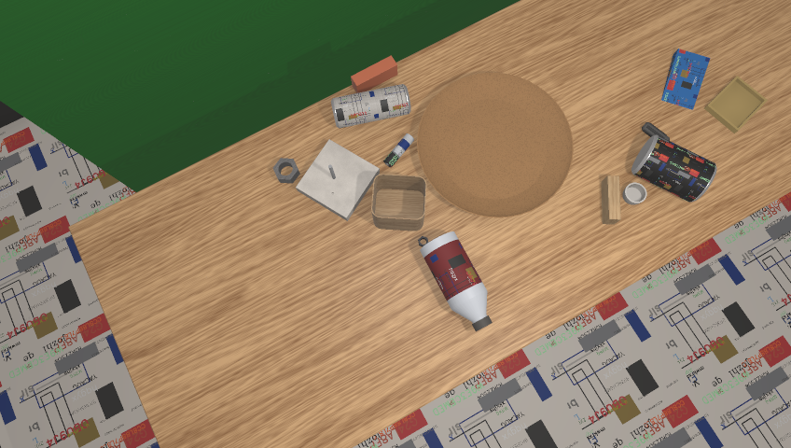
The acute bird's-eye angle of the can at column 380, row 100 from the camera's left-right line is 12°.
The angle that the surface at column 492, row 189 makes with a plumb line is 90°.
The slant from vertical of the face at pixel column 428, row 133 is 61°.
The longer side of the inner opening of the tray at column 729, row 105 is 3.0 in.
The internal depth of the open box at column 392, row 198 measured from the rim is 2.8 in.
